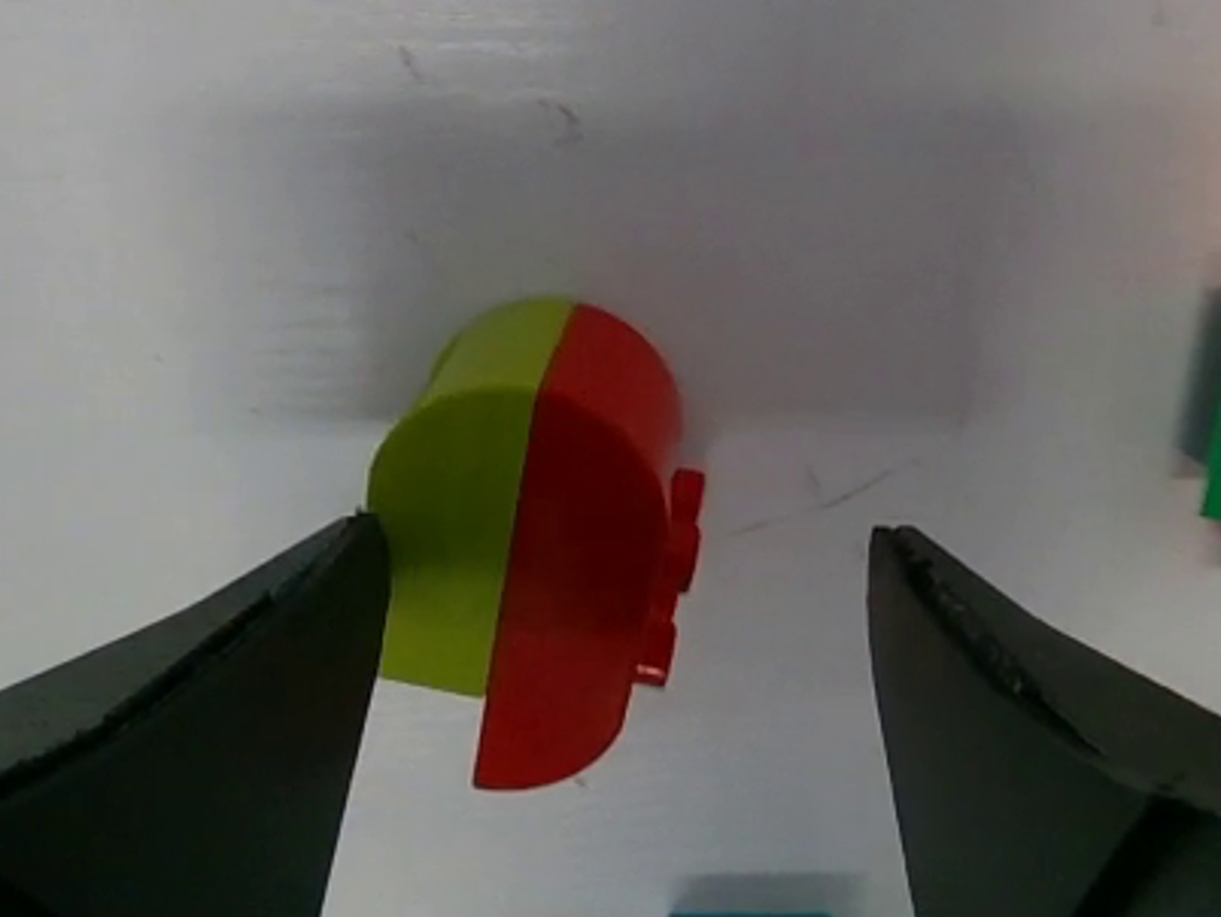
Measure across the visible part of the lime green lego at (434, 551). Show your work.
Physical size ≈ 5.1 cm
Edges: (405, 682), (489, 312)
Size in pixels = √((489 − 405)² + (682 − 312)²) = 379 px
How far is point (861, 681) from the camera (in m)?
0.201
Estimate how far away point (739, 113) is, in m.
0.161
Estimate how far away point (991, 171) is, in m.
0.165
